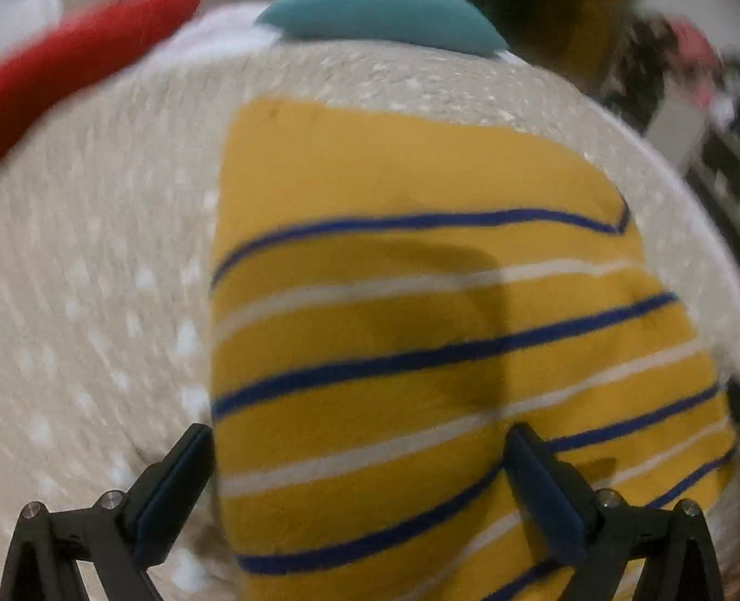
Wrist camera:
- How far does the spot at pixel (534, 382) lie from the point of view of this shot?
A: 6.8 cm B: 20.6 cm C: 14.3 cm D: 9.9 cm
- D
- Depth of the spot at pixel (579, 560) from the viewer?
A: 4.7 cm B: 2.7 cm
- A
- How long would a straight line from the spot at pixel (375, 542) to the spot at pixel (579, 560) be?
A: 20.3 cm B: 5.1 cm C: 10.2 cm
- B
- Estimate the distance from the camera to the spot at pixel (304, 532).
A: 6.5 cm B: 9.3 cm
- A
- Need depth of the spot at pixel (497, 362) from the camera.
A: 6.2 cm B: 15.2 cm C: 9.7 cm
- C
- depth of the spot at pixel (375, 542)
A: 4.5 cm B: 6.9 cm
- B
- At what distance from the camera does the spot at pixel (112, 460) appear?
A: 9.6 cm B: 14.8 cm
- A
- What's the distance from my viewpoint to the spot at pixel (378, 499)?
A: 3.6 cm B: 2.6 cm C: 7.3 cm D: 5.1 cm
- C
